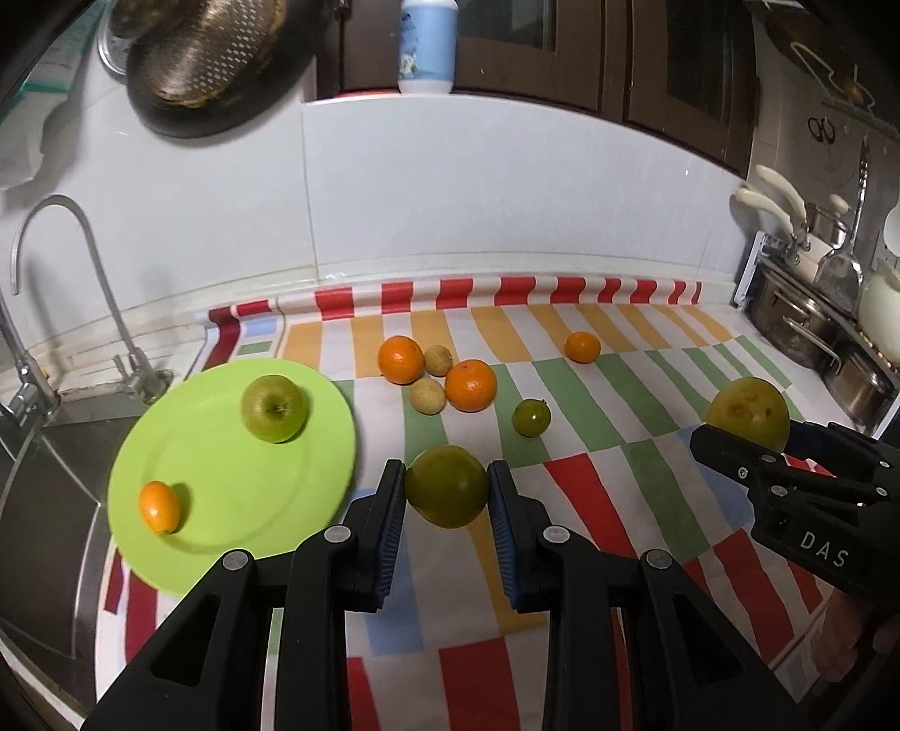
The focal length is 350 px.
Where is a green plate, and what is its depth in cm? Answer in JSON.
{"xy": [248, 493], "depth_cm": 20.4}
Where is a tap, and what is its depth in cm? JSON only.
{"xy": [148, 382], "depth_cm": 28.4}
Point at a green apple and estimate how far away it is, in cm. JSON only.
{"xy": [273, 404], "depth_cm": 21.9}
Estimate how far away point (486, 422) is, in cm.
26.9
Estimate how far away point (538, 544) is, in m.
0.077
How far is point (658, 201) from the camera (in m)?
0.369
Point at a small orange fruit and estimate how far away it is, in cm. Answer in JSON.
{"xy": [470, 387], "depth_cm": 26.1}
